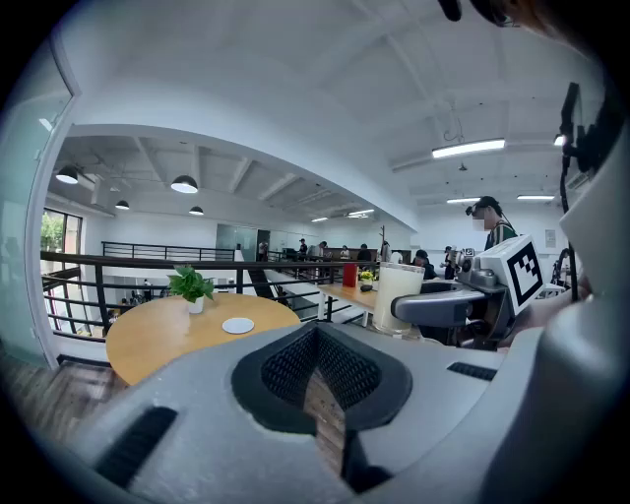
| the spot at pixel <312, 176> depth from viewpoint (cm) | 190 |
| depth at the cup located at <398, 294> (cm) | 15 |
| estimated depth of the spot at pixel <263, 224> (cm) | 711 |
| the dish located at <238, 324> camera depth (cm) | 64 |
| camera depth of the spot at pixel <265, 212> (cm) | 714 |
